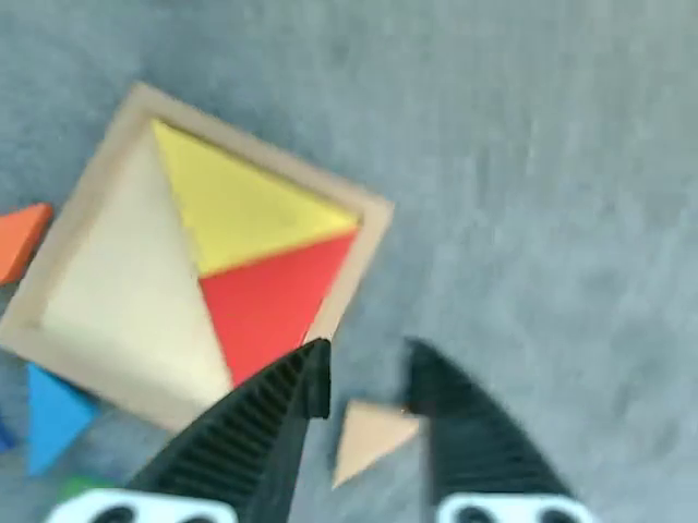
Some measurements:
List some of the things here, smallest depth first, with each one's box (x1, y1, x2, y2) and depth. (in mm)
1. green block: [59, 476, 115, 502]; 192 mm
2. blue triangle block: [28, 363, 98, 475]; 194 mm
3. yellow triangle block: [333, 401, 420, 487]; 194 mm
4. blue triangle block: [0, 421, 15, 453]; 196 mm
5. red triangle block: [200, 231, 357, 386]; 197 mm
6. orange block: [0, 203, 52, 284]; 199 mm
7. yellow triangle block: [153, 121, 358, 276]; 203 mm
8. beige triangle block: [41, 133, 231, 430]; 204 mm
9. wooden puzzle tray: [0, 84, 392, 430]; 207 mm

